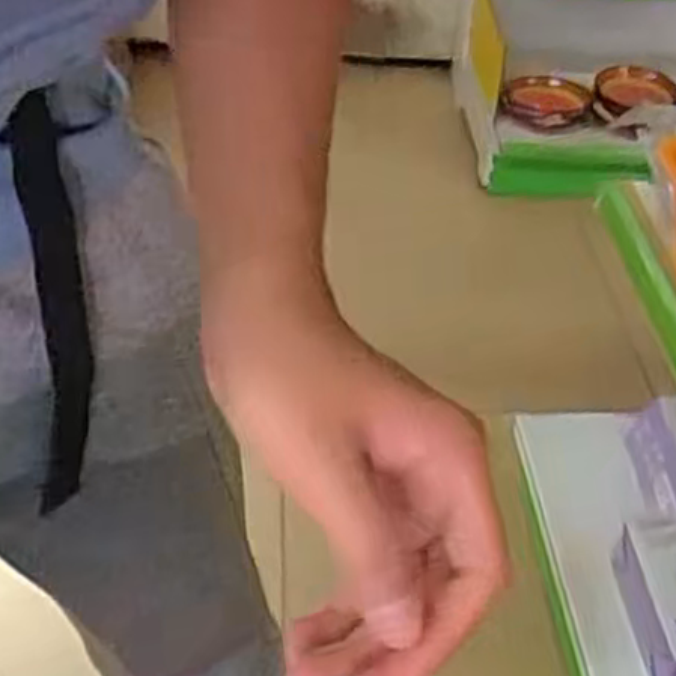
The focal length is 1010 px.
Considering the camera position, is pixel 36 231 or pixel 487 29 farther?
pixel 487 29

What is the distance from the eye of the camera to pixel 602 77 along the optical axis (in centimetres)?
202.1

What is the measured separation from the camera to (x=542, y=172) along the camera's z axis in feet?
6.328

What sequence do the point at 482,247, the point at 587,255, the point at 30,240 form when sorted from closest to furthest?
the point at 30,240
the point at 587,255
the point at 482,247

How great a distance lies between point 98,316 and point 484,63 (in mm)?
1724

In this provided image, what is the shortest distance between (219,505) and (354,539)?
1.184 feet

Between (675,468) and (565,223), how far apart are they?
0.928 m

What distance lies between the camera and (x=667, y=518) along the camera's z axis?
3.868 ft

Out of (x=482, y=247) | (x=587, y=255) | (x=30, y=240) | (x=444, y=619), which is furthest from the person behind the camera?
(x=482, y=247)

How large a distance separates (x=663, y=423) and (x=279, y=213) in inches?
38.81

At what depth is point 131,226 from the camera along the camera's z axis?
0.537m

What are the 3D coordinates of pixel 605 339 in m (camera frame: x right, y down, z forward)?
(0.479, 0.003, 1.777)

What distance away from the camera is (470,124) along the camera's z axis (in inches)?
87.71

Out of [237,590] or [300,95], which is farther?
[237,590]

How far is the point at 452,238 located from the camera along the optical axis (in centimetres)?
220.2

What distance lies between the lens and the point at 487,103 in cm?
207.3

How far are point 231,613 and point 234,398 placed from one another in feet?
1.439

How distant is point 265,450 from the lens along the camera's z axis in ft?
1.052

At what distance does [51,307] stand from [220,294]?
0.592ft

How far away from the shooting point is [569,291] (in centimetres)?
192.3

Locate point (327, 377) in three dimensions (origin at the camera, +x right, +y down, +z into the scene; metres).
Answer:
(-0.003, 0.012, 0.325)

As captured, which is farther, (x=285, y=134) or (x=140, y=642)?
(x=140, y=642)

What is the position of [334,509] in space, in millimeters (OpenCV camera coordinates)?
(0, 52, 309)
